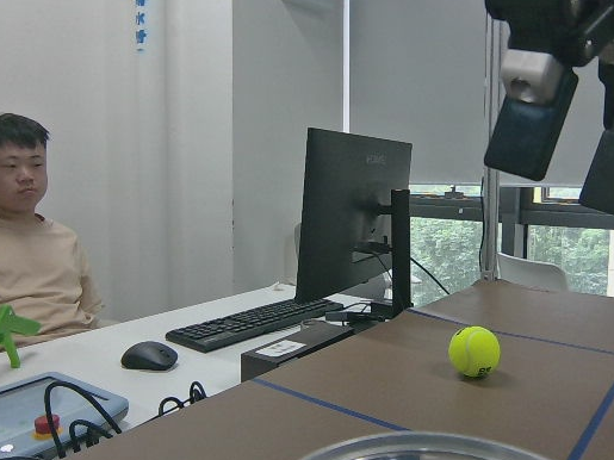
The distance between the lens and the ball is 28.7 inches.
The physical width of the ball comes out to 2.7 inches.
